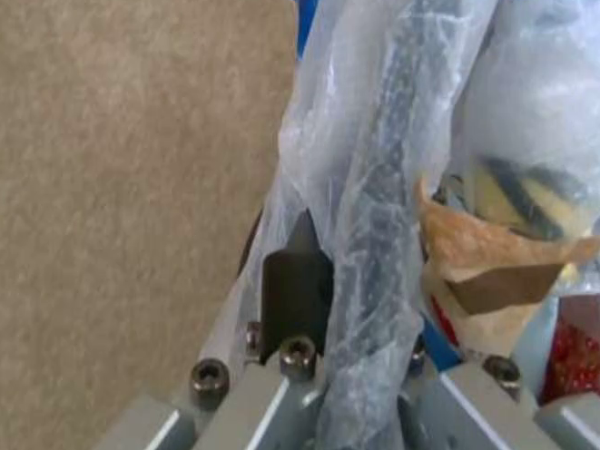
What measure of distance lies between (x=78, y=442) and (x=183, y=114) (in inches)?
10.33

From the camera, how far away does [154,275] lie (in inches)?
16.62

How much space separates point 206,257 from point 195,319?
4.9 cm

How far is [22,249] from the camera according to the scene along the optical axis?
0.39m

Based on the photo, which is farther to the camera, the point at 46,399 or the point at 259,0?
the point at 259,0

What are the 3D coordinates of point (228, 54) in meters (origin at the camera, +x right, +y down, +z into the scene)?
(-0.083, -0.147, 0.508)

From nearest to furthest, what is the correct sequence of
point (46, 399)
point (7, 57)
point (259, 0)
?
point (46, 399), point (7, 57), point (259, 0)

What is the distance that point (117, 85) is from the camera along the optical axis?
1.500 ft

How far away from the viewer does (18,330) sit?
1.228 ft

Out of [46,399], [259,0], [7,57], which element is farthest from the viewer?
[259,0]

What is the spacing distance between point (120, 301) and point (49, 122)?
15.4cm

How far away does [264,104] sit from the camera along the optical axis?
20.00 inches

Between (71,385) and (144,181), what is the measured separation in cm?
16.0

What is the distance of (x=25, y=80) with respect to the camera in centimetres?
43.0

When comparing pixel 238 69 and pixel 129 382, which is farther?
pixel 238 69

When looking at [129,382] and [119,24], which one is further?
[119,24]

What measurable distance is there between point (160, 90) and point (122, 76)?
40 millimetres

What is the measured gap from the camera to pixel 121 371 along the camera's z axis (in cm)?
39.2

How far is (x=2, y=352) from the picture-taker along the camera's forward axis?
0.37 metres

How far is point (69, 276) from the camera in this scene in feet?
1.30

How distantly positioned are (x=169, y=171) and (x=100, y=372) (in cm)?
16.2

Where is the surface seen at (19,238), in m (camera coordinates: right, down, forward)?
(-0.259, 0.009, 0.392)

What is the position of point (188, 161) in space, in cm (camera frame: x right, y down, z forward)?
(-11.8, -5.1, 46.2)
